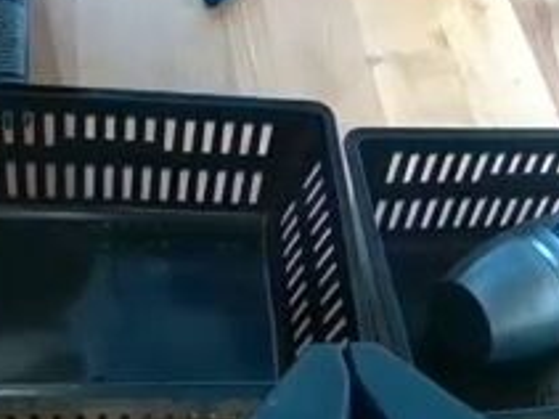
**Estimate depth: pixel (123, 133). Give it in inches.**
11.8 in

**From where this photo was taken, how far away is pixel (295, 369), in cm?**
9.6 cm

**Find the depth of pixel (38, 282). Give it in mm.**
300 mm

